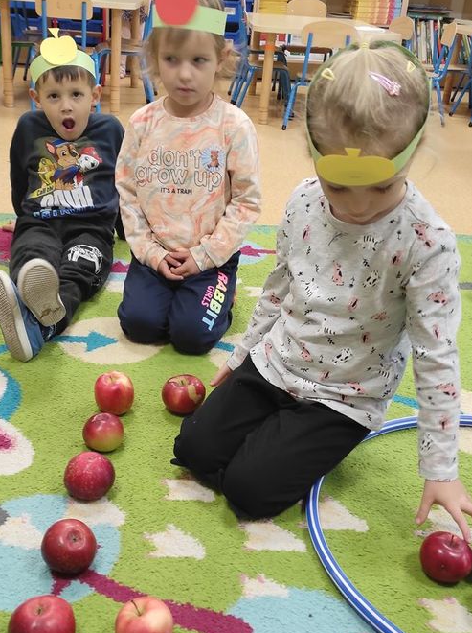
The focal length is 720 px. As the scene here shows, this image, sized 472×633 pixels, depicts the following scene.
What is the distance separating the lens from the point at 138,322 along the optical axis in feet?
6.65

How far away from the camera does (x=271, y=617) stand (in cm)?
119

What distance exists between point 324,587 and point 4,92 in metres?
4.98

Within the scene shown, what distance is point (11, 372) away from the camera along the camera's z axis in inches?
72.9

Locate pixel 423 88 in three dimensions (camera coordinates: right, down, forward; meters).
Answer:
(0.30, -0.36, 1.17)

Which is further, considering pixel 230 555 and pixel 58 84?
pixel 58 84

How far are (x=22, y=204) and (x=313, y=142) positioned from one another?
148 cm

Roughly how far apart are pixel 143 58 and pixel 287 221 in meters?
0.98

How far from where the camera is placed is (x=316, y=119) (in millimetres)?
1183

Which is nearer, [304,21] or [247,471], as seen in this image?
[247,471]

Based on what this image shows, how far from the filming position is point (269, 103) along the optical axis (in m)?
6.24

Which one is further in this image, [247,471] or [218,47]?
[218,47]

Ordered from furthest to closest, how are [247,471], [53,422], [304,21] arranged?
1. [304,21]
2. [53,422]
3. [247,471]

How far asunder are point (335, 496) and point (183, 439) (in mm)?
342

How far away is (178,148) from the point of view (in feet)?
6.88

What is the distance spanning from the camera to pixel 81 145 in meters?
2.41

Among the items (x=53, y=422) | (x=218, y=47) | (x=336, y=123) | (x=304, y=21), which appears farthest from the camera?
(x=304, y=21)

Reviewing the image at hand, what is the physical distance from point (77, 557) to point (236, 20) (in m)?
6.39

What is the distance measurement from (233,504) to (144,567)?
24 centimetres

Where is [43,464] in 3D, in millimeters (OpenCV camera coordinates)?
(-410, 316, 1506)

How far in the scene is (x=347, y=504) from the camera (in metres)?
1.49

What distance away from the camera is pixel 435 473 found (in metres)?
1.31

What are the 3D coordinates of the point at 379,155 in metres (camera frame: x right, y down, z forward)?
(0.23, -0.25, 1.16)
